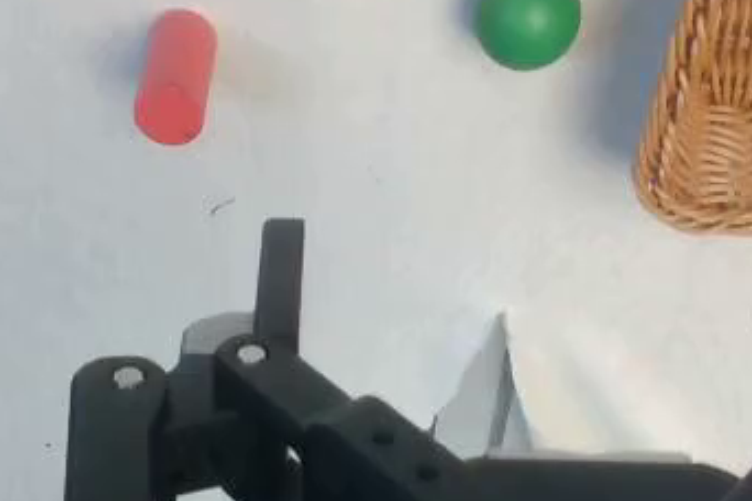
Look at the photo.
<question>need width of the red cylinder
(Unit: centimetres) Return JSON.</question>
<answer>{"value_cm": 3}</answer>
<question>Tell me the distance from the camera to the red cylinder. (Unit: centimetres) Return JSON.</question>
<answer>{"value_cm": 54}</answer>
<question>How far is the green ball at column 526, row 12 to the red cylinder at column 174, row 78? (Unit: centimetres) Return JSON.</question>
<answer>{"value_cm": 14}</answer>
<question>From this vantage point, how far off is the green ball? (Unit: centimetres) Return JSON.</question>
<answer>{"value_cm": 53}</answer>
